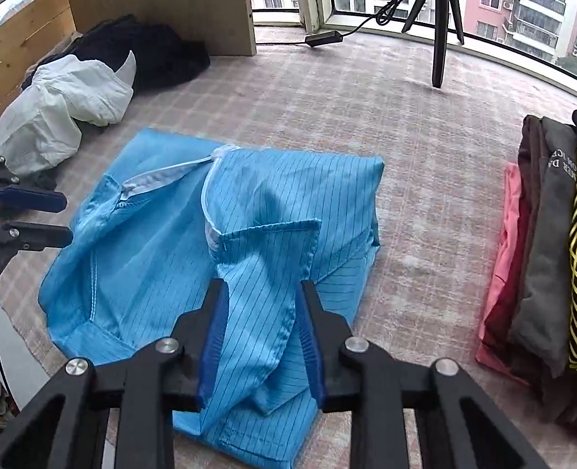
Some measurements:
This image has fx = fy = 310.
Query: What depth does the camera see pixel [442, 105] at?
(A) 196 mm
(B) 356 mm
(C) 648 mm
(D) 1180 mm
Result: B
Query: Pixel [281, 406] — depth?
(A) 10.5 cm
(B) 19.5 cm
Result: B
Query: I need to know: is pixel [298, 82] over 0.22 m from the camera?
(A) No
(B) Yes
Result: B
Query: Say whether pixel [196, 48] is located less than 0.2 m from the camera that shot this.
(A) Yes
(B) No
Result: B
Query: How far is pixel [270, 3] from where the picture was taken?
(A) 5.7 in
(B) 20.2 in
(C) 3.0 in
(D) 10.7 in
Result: B
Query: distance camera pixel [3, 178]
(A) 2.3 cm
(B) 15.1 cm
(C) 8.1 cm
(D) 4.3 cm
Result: B
